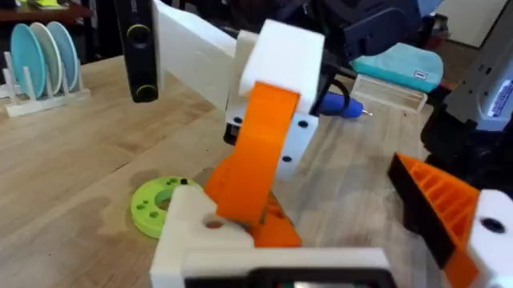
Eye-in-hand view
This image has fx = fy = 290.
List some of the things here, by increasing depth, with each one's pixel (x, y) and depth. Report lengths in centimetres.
lime green plastic ring: [148, 207], 33.5 cm
white dish rack: [18, 106], 45.5 cm
white plate: [50, 51], 45.8 cm
blue plate: [26, 50], 46.6 cm
blue plate: [61, 35], 47.7 cm
blue screwdriver: [333, 104], 66.4 cm
teal case: [404, 65], 75.9 cm

